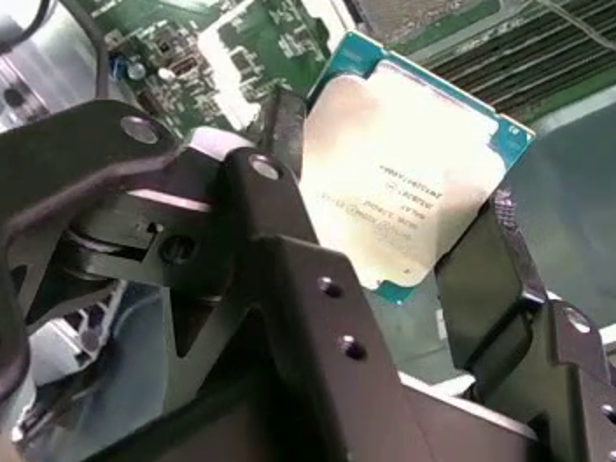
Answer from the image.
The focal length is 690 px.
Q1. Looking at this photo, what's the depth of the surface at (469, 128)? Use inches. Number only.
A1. 5.5

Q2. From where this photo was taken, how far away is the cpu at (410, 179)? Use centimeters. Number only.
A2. 14.5

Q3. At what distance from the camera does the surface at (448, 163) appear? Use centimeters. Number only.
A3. 14.3

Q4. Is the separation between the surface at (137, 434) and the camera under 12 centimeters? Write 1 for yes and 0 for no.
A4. 1

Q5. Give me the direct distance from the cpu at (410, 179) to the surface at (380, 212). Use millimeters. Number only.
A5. 10

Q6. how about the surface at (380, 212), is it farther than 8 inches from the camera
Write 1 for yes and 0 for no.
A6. 0

